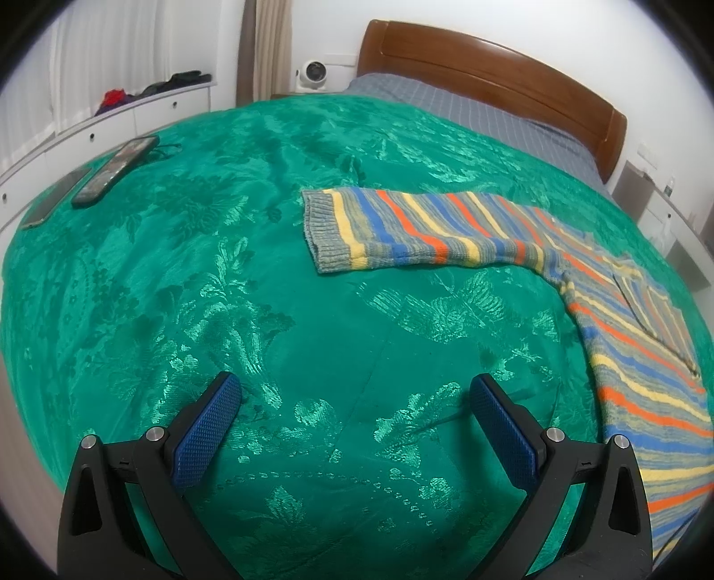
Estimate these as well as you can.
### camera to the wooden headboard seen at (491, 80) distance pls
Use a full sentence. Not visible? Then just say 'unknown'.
Seen from the camera, the wooden headboard seen at (491, 80) lies at a depth of 106.0 centimeters.

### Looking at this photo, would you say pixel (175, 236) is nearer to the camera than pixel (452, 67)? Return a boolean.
True

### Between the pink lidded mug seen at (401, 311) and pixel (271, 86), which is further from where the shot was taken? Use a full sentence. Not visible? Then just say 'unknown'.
unknown

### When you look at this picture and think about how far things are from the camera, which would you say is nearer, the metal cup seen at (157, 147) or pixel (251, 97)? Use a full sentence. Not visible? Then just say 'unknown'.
unknown

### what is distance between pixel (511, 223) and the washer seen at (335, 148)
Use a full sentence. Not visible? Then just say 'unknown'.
unknown

